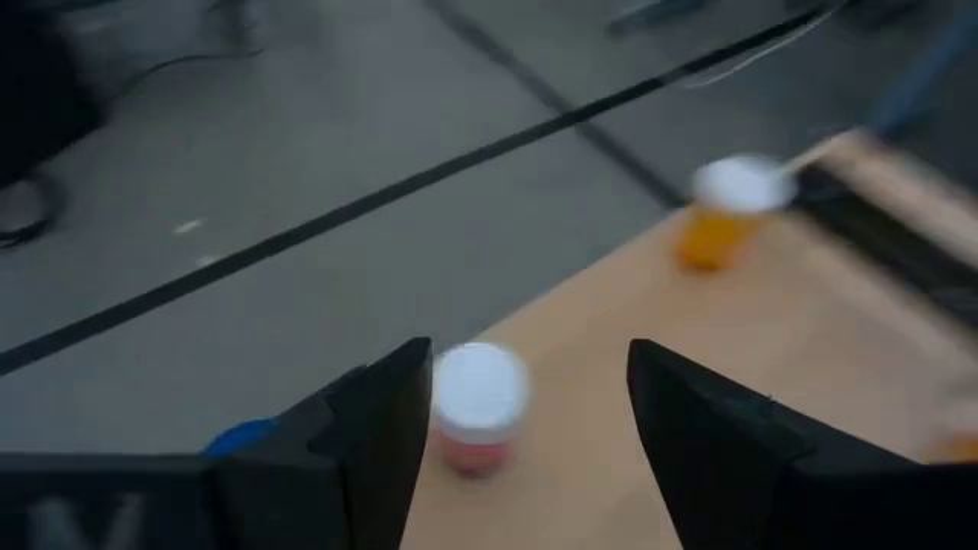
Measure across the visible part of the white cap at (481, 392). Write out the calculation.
True size ≈ 3.9 cm
Edge pixels: (479, 444), (483, 345)
Apparent size = √((483 - 479)² + (444 - 345)²) = 99 px
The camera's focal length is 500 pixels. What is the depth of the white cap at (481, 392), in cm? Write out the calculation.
Depth = focal length × true size / apparent size = 500 × 3.9 / 99 = 19.7 cm
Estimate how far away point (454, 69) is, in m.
2.16
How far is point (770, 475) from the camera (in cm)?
6.2
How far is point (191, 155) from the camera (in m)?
1.78
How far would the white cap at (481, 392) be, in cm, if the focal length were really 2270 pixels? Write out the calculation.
Depth = focal length × true size / apparent size = 2270 × 3.9 / 99 = 89.4 cm
